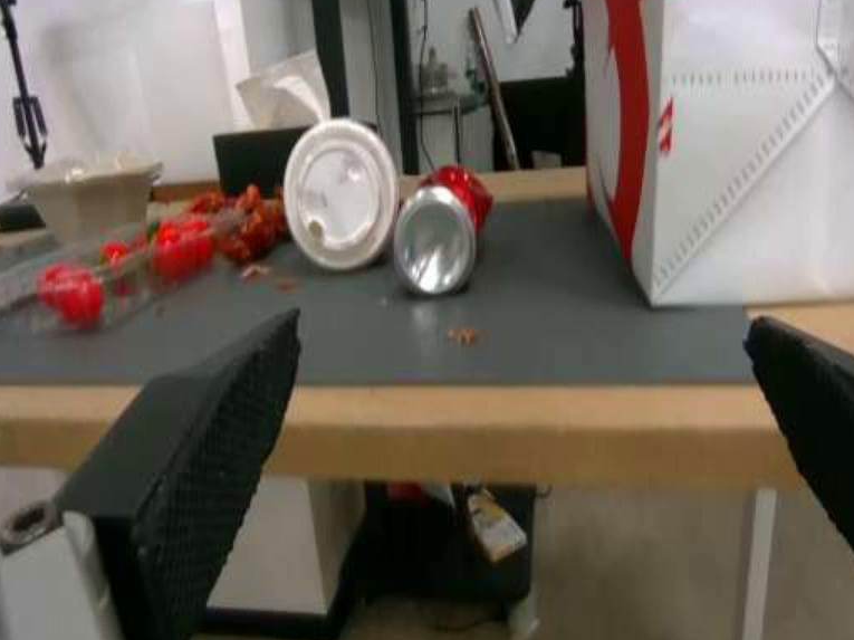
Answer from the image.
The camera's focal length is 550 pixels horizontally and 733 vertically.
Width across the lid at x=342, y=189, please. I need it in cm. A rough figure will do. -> 9 cm
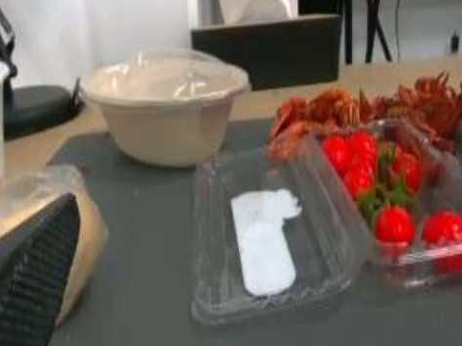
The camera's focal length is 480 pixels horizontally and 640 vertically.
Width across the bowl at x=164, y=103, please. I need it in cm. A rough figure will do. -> 13 cm
